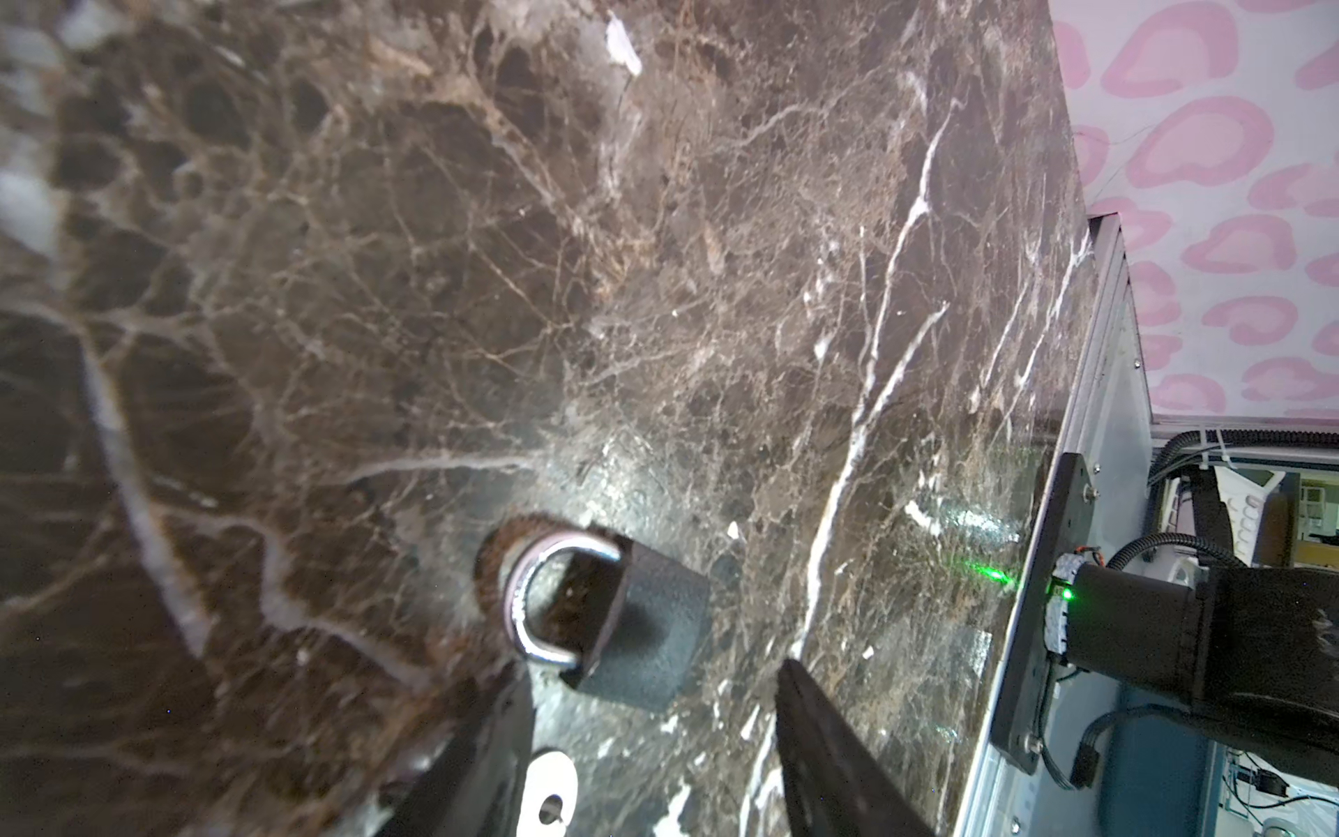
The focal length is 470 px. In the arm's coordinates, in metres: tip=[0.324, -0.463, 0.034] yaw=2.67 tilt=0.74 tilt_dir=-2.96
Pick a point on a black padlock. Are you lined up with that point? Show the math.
Black padlock: pixel (630, 630)
Spot straight below the gripper: (616, 663)
Gap right in the picture ≈ 0.004 m
Gap up in the picture ≈ 0.006 m
Picture right, in the arm's axes = (cos(yaw), sin(yaw)) = (cos(2.67), sin(2.67)) = (-0.891, 0.454)
Picture up, in the arm's axes = (-sin(yaw), cos(yaw)) = (-0.454, -0.891)
Move = gap right * picture right + gap up * picture up = 0.004 * (-0.891, 0.454) + 0.006 * (-0.454, -0.891) = (-0.006, -0.004) m
Target = tip + move = (0.324, -0.463) + (-0.006, -0.004) = (0.318, -0.467) m
Distance to move = sqrt((-0.006)^2 + (-0.004)^2) = 0.007 m
Lined up (within 0.02 m)? 0.007 < 0.02, so yes
